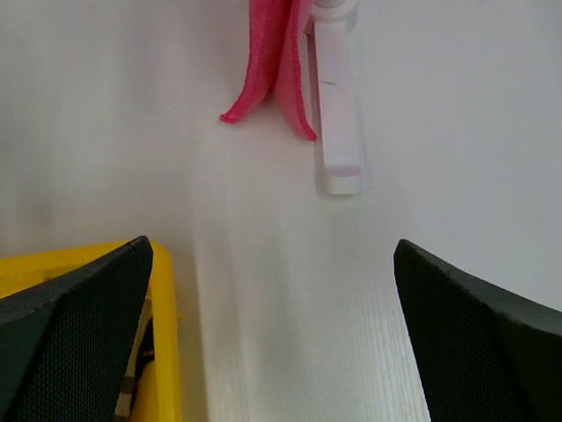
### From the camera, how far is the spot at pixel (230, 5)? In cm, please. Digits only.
37.5

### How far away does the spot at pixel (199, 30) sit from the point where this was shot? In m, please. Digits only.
0.368

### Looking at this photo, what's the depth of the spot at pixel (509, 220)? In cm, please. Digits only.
31.7

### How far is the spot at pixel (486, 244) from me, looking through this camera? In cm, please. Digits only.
31.2

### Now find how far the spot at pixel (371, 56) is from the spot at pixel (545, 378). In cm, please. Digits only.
33.8

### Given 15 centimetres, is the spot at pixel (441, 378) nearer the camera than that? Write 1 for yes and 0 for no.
1

